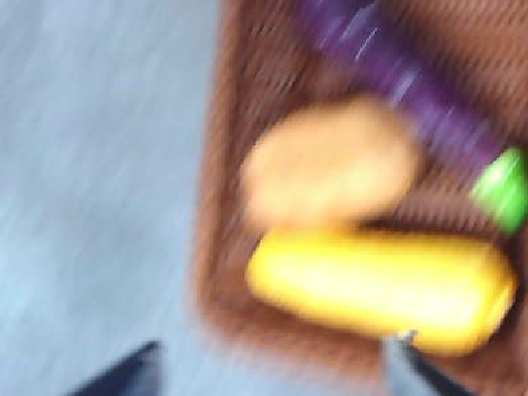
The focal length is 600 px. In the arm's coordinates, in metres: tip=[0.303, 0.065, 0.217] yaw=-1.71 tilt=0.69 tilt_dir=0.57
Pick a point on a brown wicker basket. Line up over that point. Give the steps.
Brown wicker basket: pixel (525, 4)
Going straight down, the gripper lands at: (447, 339)
Offset right in the image ~ 0.036 m
Offset up in the image ~ 0.165 m
Image right, in the arm's axes = (cos(yaw), sin(yaw)) = (cos(-1.71), sin(-1.71)) = (-0.139, -0.990)
Image up, in the arm's axes = (-sin(yaw), cos(yaw)) = (0.990, -0.139)
Move = offset right * image right + offset up * image up = 0.036 * (-0.139, -0.990) + 0.165 * (0.990, -0.139) = (0.158, -0.059) m
New position = tip + move = (0.303, 0.065) + (0.158, -0.059) = (0.461, 0.006) m
Length of the move = sqrt(0.158**2 + (-0.059)**2) = 0.169 m
Lined up before moving (within 0.02 m)? 0.169 >= 0.02, so no
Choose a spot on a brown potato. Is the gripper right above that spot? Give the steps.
Brown potato: pixel (335, 165)
Going straight down, the gripper lands at: (447, 339)
Offset right in the image ~ -0.042 m
Offset up in the image ~ 0.078 m
Image right, in the arm's axes = (cos(yaw), sin(yaw)) = (cos(-1.71), sin(-1.71)) = (-0.139, -0.990)
Image up, in the arm's axes = (-sin(yaw), cos(yaw)) = (0.990, -0.139)
Move = offset right * image right + offset up * image up = -0.042 * (-0.139, -0.990) + 0.078 * (0.990, -0.139) = (0.083, 0.031) m
New position = tip + move = (0.303, 0.065) + (0.083, 0.031) = (0.386, 0.096) m
Length of the move = sqrt(0.083**2 + 0.031**2) = 0.089 m
Lined up (within 0.02 m)? 0.089 >= 0.02, so no
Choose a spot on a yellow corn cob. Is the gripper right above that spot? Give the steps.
Yellow corn cob: pixel (374, 283)
Going straight down, the gripper lands at: (447, 339)
Offset right in the image ~ -0.033 m
Offset up in the image ~ 0.025 m
Image right, in the arm's axes = (cos(yaw), sin(yaw)) = (cos(-1.71), sin(-1.71)) = (-0.139, -0.990)
Image up, in the arm's axes = (-sin(yaw), cos(yaw)) = (0.990, -0.139)
Move = offset right * image right + offset up * image up = -0.033 * (-0.139, -0.990) + 0.025 * (0.990, -0.139) = (0.029, 0.029) m
New position = tip + move = (0.303, 0.065) + (0.029, 0.029) = (0.332, 0.094) m
Length of the move = sqrt(0.029**2 + 0.029**2) = 0.041 m
Lined up (within 0.02 m)? 0.041 >= 0.02, so no
